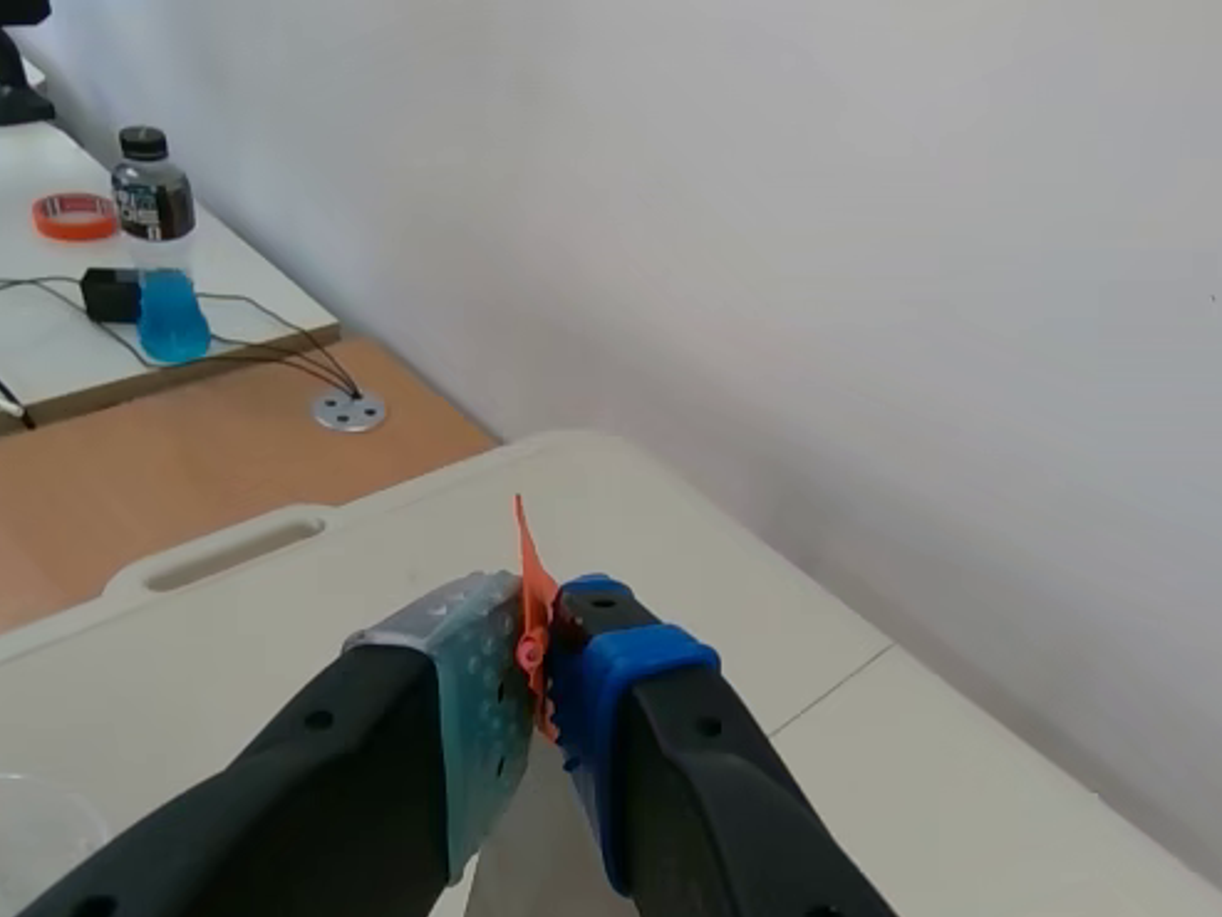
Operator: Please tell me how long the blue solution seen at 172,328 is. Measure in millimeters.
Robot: Maybe 90 mm.
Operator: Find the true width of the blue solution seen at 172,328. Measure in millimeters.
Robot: I'd say 61 mm.
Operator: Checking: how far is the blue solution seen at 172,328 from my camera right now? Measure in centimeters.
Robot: Close to 97.8 cm.
